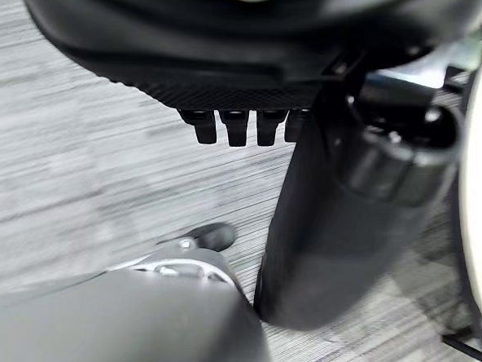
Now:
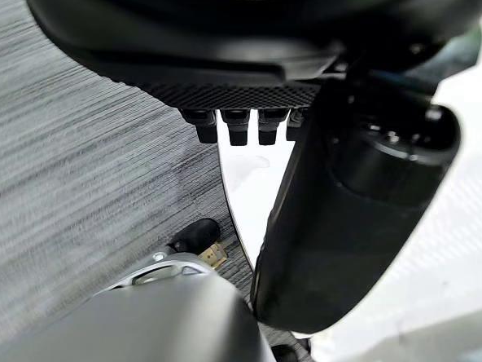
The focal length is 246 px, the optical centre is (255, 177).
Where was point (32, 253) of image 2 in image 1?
[175, 195]
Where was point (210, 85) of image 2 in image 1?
on the gripper
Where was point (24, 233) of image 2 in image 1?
[170, 175]
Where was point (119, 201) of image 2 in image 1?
[250, 169]
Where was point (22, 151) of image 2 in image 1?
hidden
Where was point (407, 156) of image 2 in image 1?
on the gripper
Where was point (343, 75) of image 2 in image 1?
on the gripper
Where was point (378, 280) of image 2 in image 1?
on the gripper
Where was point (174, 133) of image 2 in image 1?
hidden
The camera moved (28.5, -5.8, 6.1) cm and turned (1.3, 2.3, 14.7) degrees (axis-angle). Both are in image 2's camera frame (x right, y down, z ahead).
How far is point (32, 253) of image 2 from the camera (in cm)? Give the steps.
Match in image 1: (175, 195)
Lens distortion: small
Corrected for the turn = (175, 195) rotated by (-1.3, -2.3, -14.7) degrees = (172, 222)
Disparity in x = 172 - 32 = 140 px
Pixels from centre = 172 - 255 = -83 px
Depth = (focal length * move right - pixels from centre * move ahead) / disparity = (246 * 28.5 - (-83) * 6.1) / 140 = (7011 - (-506.3)) / 140 = 7517.3 / 140 = 53.7 cm
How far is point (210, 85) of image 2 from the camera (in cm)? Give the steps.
Match in image 1: it moves with the camera, so can't triangulate
Depth by eye ~ 6.5 cm
